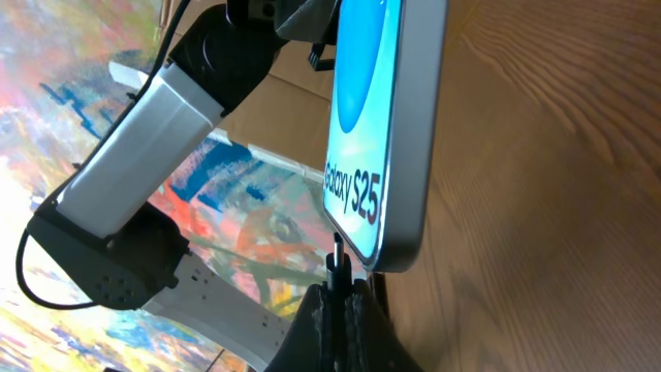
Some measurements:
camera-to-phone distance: 0.052 meters
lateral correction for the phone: Right
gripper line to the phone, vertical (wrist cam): 0.071 meters up
